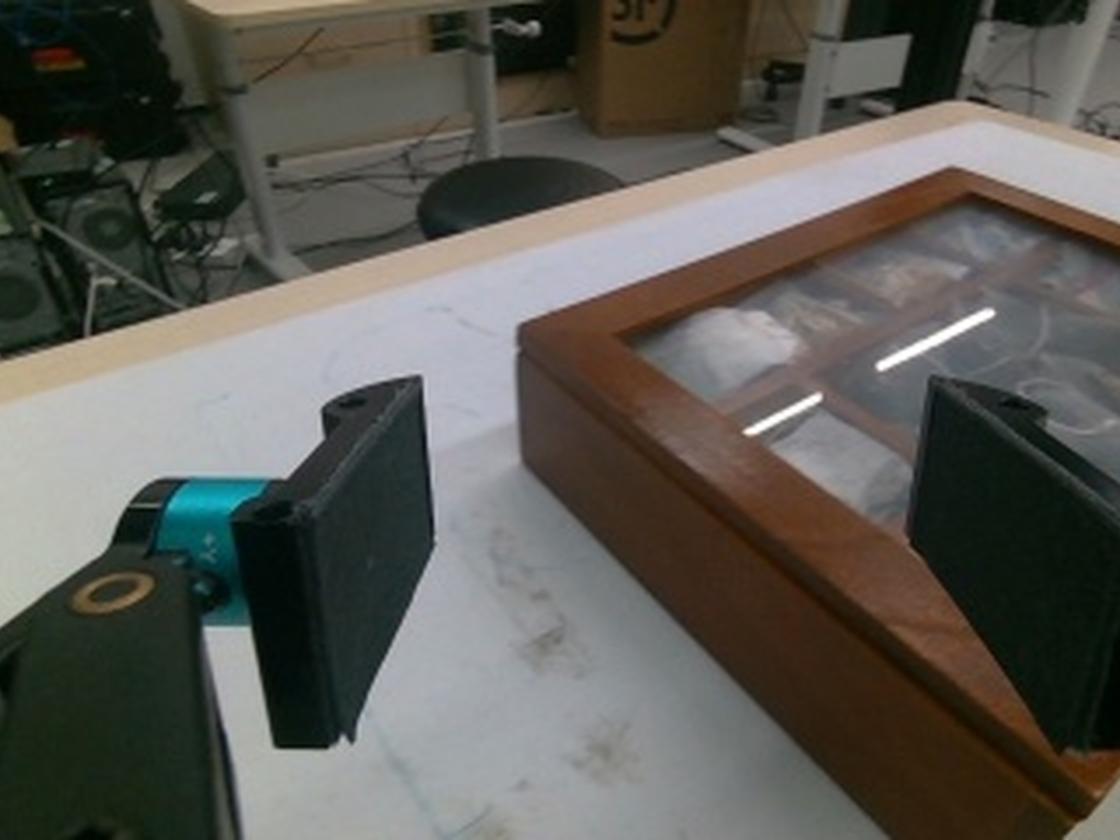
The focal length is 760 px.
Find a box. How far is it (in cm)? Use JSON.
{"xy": [659, 47], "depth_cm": 248.5}
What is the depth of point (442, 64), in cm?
178.9
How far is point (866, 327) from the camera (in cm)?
27.5
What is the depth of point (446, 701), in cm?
20.9
